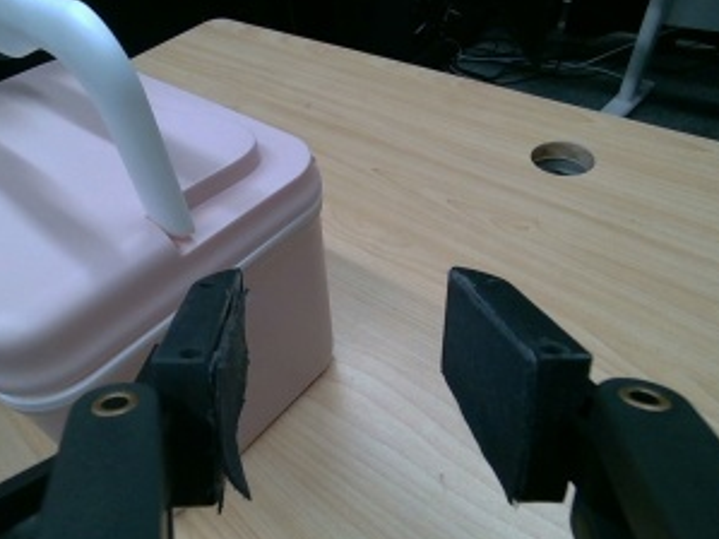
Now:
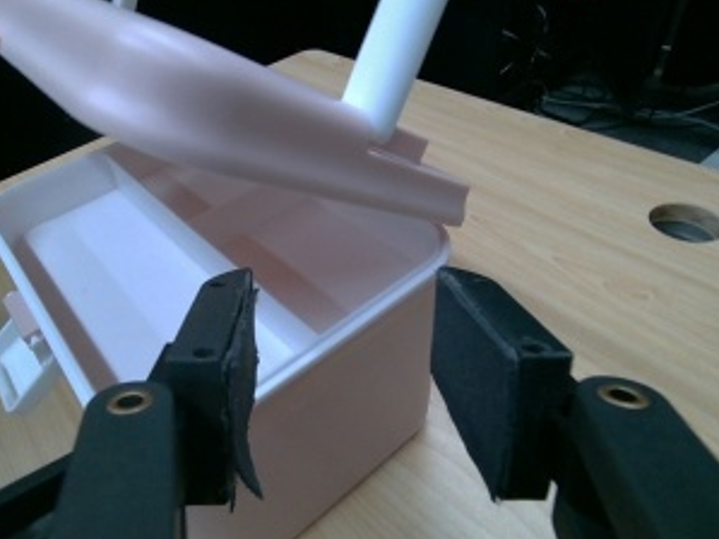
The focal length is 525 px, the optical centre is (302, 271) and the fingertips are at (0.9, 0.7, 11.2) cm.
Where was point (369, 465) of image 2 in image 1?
[282, 404]
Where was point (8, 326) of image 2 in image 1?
out of view
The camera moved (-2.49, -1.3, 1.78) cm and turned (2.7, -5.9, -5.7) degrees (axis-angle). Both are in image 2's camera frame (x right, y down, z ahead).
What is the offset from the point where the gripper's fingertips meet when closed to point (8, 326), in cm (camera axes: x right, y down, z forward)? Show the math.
Match in image 1: out of view, so can't triangulate
Depth by eye ≈ 24.1 cm
Right of the camera = (x − centre x) × depth / focal length = (8 − 302) × 24.1 / 525 = -13.5 cm
Down from the camera = (y − centre y) × depth / focal length = (326 − 271) × 24.1 / 525 = 2.5 cm
Offset = (right, down, depth) − fingertips = (-13.5, 2.5, 24.1) − (0.9, 0.7, 11.2) = (-14.4, 1.8, 12.9) cm
If I closed now, would that point be between the fingertips? no
